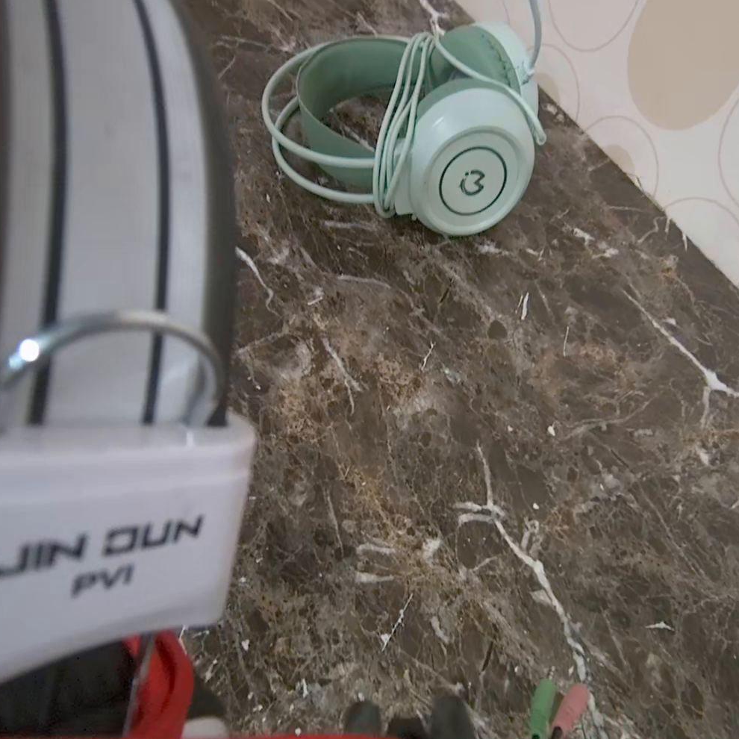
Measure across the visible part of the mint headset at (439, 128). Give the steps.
True size: about 21.6 cm
Opposite edges: (278, 165), (537, 107)
Size in pixels = sqrt((537 - 278)^2 + (165 - 107)^2) = 265 px
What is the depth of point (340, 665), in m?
0.283
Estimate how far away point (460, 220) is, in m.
0.398
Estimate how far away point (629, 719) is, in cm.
29.3
